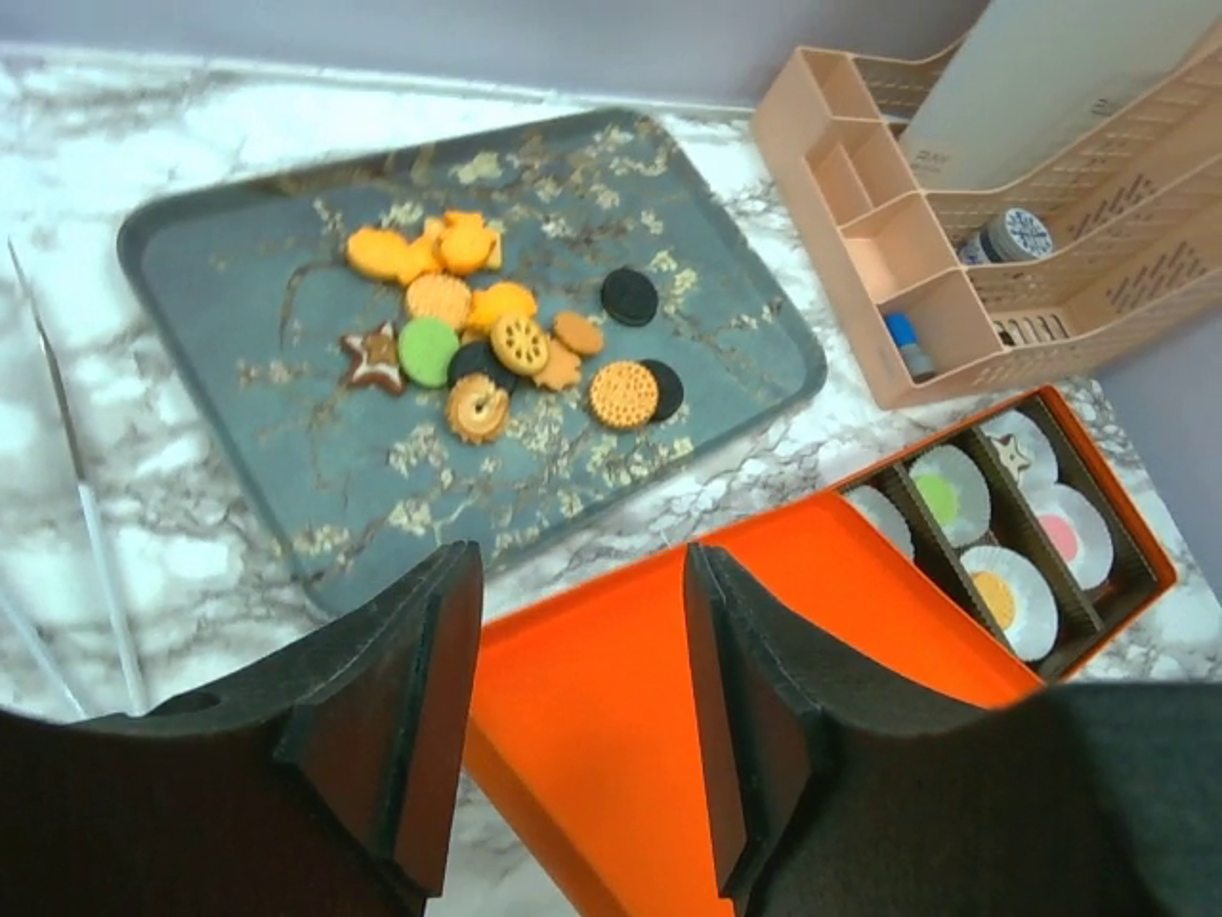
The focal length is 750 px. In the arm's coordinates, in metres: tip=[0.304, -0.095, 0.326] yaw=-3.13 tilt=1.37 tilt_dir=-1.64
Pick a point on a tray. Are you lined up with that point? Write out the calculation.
Tray: pixel (363, 482)
Going straight down, the gripper lands at: (398, 745)
Error right in the picture ≈ -0.039 m
Error up in the picture ≈ 0.147 m
Picture right, in the arm's axes = (cos(yaw), sin(yaw)) = (cos(-3.13), sin(-3.13)) = (-1.000, -0.012)
Picture up, in the arm's axes = (-sin(yaw), cos(yaw)) = (0.012, -1.000)
Move = error right * picture right + error up * picture up = -0.039 * (-1.000, -0.012) + 0.147 * (0.012, -1.000) = (0.041, -0.147) m
Target = tip + move = (0.304, -0.095) + (0.041, -0.147) = (0.345, -0.242) m
Length of the move = sqrt(0.041^2 + (-0.147)^2) = 0.153 m
Lined up (within 0.02 m)? 0.153 >= 0.02, so no
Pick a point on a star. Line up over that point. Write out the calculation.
Star: pixel (375, 354)
Going straight down, the gripper lands at: (398, 745)
Error right in the picture ≈ -0.045 m
Error up in the picture ≈ 0.226 m
Picture right, in the arm's axes = (cos(yaw), sin(yaw)) = (cos(-3.13), sin(-3.13)) = (-1.000, -0.012)
Picture up, in the arm's axes = (-sin(yaw), cos(yaw)) = (0.012, -1.000)
Move = error right * picture right + error up * picture up = -0.045 * (-1.000, -0.012) + 0.226 * (0.012, -1.000) = (0.048, -0.225) m
Target = tip + move = (0.304, -0.095) + (0.048, -0.225) = (0.352, -0.320) m
Length of the move = sqrt(0.048^2 + (-0.225)^2) = 0.230 m
Lined up already (within 0.02 m)? 0.230 >= 0.02, so no
